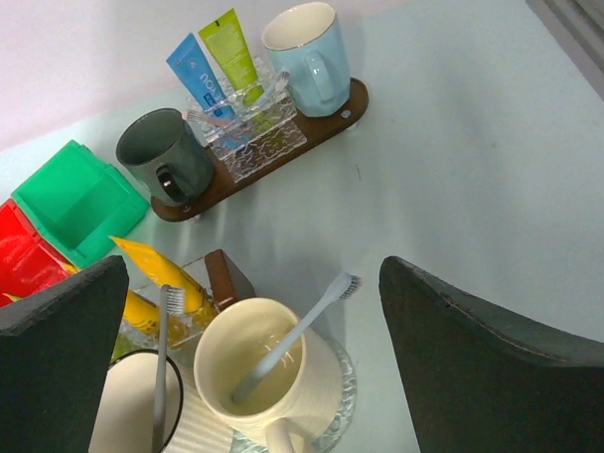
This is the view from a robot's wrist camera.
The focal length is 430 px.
How far away is the pale blue mug at pixel column 300, row 36 from the hand's fingertips? Measure in centimeters. Reply in plain English.
Answer:
39.1 centimeters, roughly.
How far across, left or right, is the cream mug at pixel column 282, row 417 from the jaws? Measure in centimeters. Reply in plain English.
Answer:
Estimate: 2.0 centimeters right.
Is the green tube at pixel column 222, row 35 found on the right side of the jaws from the camera's view? (yes/no)
Answer:
no
distance from camera to the green tube at pixel column 222, row 35? Measure in centimeters. Reply in plain English.
Answer:
It's about 45.1 centimeters away.
